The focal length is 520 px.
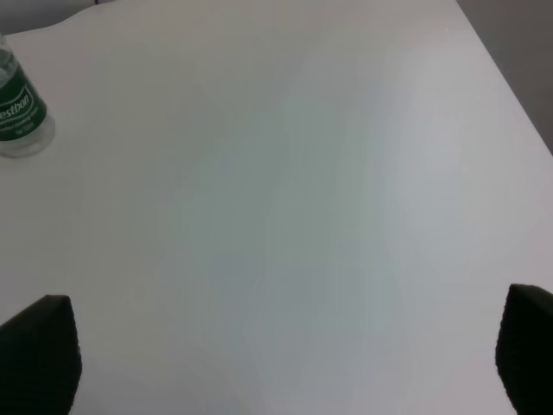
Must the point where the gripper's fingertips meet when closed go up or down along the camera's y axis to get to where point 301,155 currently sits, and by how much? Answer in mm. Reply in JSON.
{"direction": "up", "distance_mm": 73}

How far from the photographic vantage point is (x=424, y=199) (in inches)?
15.89

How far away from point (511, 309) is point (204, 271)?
0.27 metres

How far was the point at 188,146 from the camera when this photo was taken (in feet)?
1.42

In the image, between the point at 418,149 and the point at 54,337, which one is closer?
the point at 54,337

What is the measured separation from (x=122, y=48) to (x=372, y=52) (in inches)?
9.47

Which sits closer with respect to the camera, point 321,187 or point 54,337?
point 54,337

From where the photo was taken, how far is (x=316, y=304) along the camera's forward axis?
0.35m

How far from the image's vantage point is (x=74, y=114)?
0.45 metres

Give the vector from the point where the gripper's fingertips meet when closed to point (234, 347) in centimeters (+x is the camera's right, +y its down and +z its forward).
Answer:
(-3.0, 5.7, 20.8)

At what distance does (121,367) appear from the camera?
0.32m

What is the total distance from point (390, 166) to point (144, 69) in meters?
0.24

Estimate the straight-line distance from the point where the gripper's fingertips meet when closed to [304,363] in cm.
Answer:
21.4

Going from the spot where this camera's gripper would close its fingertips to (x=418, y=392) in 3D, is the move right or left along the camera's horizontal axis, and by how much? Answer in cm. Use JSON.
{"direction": "right", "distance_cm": 8.1}

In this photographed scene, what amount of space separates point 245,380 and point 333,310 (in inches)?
2.86

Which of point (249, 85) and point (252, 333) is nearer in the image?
point (252, 333)

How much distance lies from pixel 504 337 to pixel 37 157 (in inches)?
15.42

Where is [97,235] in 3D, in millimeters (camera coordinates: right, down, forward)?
(-129, 20, 377)

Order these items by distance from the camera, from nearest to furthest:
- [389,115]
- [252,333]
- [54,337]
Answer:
1. [54,337]
2. [252,333]
3. [389,115]

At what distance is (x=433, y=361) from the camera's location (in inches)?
12.86

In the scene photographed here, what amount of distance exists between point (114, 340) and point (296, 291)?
119mm

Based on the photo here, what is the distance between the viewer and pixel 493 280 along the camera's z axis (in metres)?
0.36

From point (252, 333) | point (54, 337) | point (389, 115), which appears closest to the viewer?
point (54, 337)

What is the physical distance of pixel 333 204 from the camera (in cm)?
39.9

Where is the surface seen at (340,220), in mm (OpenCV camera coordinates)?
(46, 10, 390)

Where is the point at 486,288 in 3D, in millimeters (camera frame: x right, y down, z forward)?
(141, 54, 358)

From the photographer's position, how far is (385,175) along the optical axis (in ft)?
1.37
